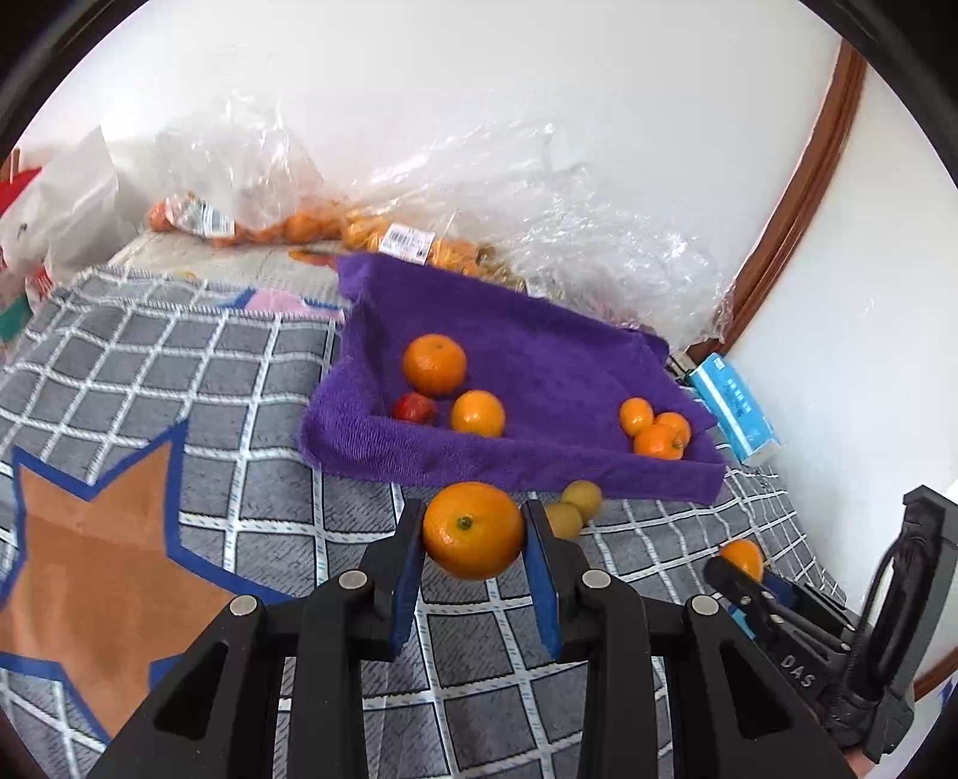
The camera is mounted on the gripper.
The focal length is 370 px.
How much jaw opening does the small orange near (473, 531) require? A rough figure will do. Answer: 3 centimetres.
Which is nearest the camera out of the red fruit near (414, 407) and the small orange near (473, 531)? Answer: The small orange.
